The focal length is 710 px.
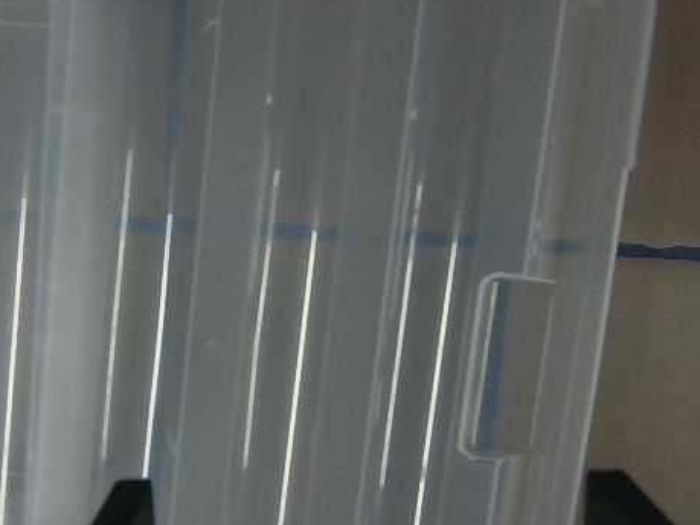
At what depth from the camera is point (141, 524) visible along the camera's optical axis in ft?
0.446

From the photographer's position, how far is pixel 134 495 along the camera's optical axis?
0.455 ft

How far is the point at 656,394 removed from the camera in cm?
55.9

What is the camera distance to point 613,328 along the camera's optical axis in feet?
1.789

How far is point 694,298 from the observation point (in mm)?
550

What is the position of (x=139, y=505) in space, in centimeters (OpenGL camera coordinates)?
(-4.0, -4.6, -13.5)

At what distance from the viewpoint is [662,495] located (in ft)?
1.883

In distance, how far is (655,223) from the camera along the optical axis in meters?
0.535

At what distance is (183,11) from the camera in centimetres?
46.3

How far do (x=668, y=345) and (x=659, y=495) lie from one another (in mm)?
120

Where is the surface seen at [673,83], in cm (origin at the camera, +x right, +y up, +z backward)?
(23.3, 13.0, -51.9)

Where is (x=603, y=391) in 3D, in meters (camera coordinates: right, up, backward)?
(0.191, -0.097, -0.552)

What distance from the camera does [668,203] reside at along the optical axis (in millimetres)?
534
